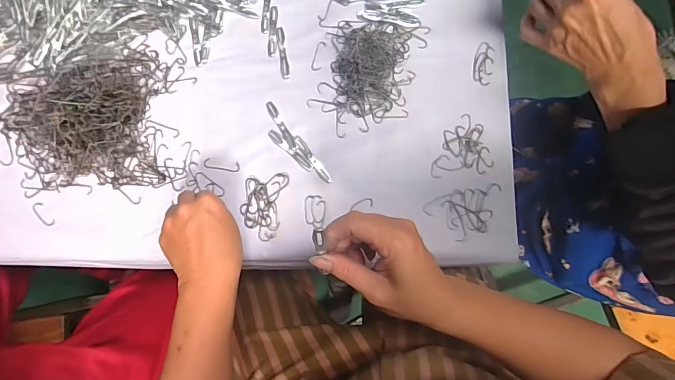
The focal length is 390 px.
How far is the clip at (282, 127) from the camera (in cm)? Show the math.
Edge pixels: (267, 102), (293, 146)
Physical span ≈ 6.4 cm
Span in pixels = √((293 - 267)² + (146 - 102)²) = 51 px
Depth = focal length · physical span / span in pixels = 390 · 6.4 / 51 = 48.9 cm
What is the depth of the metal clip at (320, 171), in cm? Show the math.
Edge pixels: (311, 156), (329, 183)
Physical span ≈ 3.9 cm
Span in pixels = √((329 - 311)² + (183 - 156)²) = 32 px
Depth = focal length · physical span / span in pixels = 390 · 3.9 / 32 = 47.5 cm
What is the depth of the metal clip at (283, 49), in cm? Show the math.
Edge pixels: (280, 27), (286, 79)
Physical span ≈ 6.8 cm
Span in pixels = √((286 - 280)² + (79 - 27)²) = 52 px
Depth = focal length · physical span / span in pixels = 390 · 6.8 / 52 = 51.0 cm
